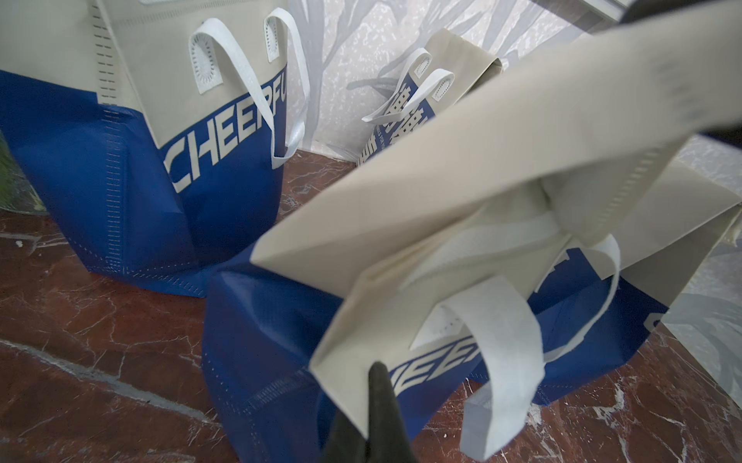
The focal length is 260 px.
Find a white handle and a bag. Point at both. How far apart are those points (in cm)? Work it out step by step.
White handle: pixel (439, 79), depth ≈ 31.5 cm
Bag: pixel (119, 151), depth ≈ 17.7 cm
Difference in the image plane ≈ 28.3 cm
Depth difference = 31.5 − 17.7 = 13.8 cm
Distance = √(difference in the image plane² + depth difference²) = √(28.3² + 13.8²) = 31.5 cm
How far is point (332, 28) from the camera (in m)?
0.449
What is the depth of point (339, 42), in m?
0.464
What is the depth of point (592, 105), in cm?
4.5
